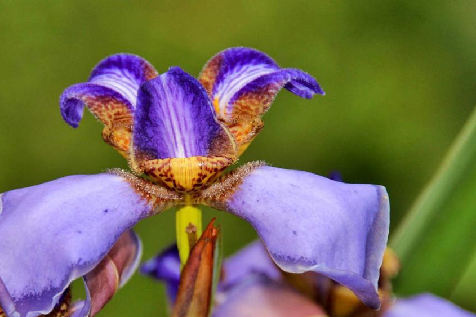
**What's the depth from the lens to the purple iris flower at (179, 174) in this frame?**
21.8 centimetres.

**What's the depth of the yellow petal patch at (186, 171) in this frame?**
21.8 centimetres.

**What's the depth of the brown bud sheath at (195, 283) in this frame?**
21.3 centimetres.

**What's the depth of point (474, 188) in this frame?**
24.4 centimetres.

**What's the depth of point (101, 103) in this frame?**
22.7 centimetres.

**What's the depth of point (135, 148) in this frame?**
22.0 centimetres.

